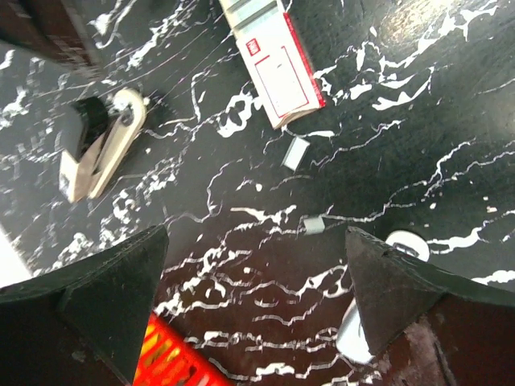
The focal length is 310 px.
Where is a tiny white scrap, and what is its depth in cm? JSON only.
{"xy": [299, 145], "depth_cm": 24.2}
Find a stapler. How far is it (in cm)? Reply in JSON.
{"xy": [95, 144], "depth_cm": 28.6}
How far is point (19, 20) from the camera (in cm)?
15.5
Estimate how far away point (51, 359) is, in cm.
6.8
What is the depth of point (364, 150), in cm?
22.1
